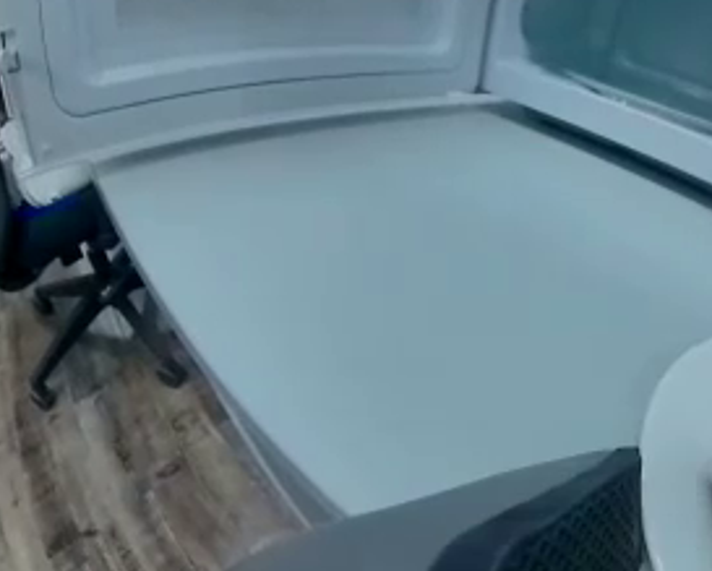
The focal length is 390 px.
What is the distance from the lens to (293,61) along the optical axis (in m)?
0.267

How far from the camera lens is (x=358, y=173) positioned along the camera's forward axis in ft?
0.804

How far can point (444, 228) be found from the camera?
196 millimetres

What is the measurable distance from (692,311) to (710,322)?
0.010 meters

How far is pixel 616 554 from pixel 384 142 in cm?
27.5

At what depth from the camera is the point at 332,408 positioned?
12.5cm

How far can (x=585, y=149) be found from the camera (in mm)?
282

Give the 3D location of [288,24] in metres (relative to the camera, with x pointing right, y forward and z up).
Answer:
(-0.059, 0.257, 0.174)

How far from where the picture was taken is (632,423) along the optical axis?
0.336 feet

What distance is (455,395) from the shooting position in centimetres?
12.3

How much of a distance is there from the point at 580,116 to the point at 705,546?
315mm

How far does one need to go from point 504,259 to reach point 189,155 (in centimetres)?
21.7

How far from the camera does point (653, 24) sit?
353 millimetres

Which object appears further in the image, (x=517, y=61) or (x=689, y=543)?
(x=517, y=61)

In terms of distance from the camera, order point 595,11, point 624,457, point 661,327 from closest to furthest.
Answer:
point 624,457
point 661,327
point 595,11

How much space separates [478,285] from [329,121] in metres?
0.217

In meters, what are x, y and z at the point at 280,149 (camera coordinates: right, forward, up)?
(-0.054, 0.273, 0.089)

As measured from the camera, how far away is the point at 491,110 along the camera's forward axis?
13.86 inches

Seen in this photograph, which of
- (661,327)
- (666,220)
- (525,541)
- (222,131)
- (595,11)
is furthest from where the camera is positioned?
(595,11)

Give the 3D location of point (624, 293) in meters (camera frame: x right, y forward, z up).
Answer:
(0.118, 0.148, -0.006)

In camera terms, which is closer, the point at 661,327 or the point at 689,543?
the point at 689,543

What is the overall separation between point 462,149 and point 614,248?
141 millimetres

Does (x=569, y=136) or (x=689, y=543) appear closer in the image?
(x=689, y=543)
